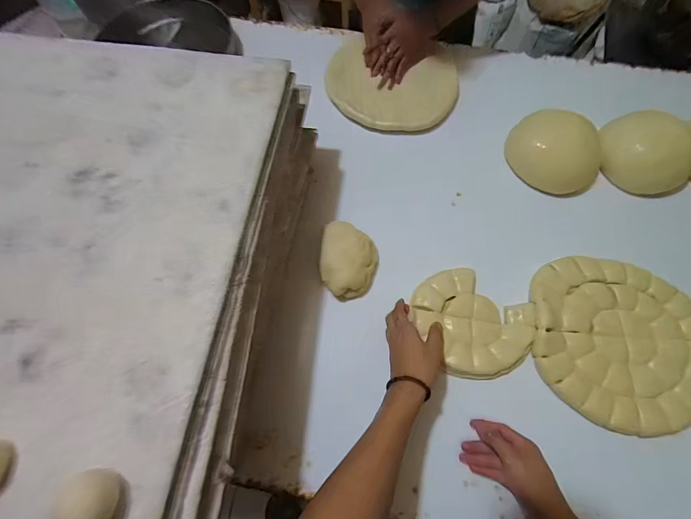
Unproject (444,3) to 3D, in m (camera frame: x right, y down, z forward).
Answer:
(0.226, -0.586, 0.747)

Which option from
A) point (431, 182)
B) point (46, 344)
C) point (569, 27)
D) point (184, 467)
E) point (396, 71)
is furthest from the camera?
point (569, 27)

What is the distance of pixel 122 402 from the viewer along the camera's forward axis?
1.022 ft

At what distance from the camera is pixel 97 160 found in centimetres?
40.3

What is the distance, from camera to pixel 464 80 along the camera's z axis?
77.8cm

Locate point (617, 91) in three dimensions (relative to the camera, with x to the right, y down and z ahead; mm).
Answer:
(686, -422, 823)

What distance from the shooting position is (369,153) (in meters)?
0.800

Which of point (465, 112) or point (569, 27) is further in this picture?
point (569, 27)

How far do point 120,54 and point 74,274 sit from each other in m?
0.324

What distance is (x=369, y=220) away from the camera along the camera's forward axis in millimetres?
813

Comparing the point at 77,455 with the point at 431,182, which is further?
the point at 431,182

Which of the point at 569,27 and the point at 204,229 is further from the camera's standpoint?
the point at 569,27

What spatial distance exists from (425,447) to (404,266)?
0.416 meters

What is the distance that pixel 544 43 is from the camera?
1465 mm

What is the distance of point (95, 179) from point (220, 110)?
175mm

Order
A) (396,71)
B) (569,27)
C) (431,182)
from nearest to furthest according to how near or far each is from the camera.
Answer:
(396,71) < (431,182) < (569,27)

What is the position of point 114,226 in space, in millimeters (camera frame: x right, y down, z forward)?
(-259, -37, 366)

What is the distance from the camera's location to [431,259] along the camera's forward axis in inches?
32.08

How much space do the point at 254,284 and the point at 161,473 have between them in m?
0.194

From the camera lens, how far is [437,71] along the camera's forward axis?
0.775 meters

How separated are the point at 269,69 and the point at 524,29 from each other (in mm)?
1629

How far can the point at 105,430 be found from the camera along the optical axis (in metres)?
0.303

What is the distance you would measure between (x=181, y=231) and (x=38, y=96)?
332mm
